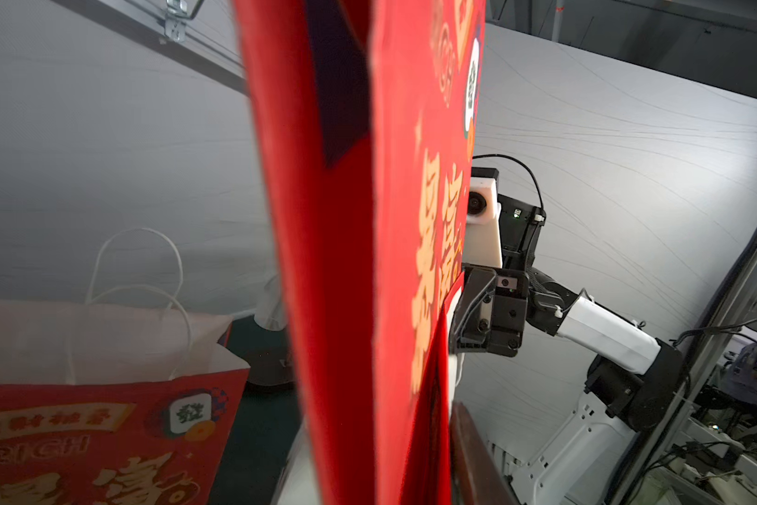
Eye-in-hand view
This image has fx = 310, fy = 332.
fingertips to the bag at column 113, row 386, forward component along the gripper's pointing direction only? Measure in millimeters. 122
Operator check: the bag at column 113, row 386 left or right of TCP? left
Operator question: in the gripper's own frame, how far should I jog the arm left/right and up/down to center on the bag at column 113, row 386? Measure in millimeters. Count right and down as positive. -260, 131
